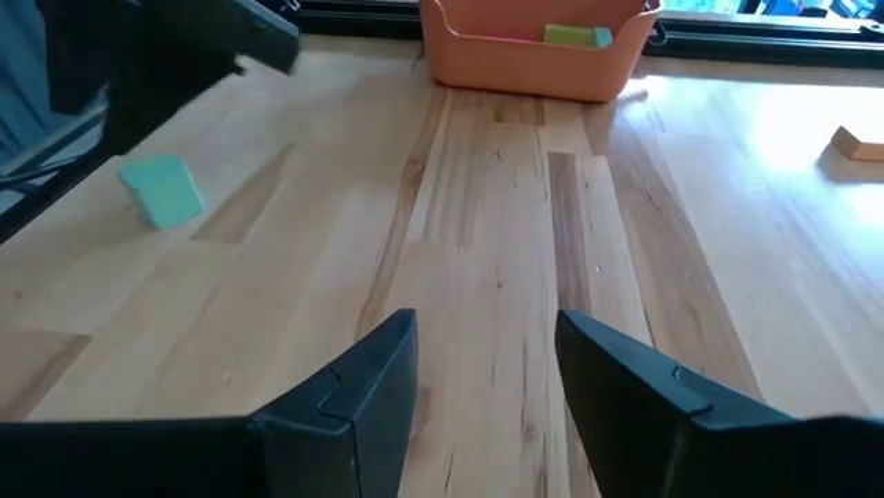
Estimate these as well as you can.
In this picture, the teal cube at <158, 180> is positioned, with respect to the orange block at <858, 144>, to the left.
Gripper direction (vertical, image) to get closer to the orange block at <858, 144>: up.
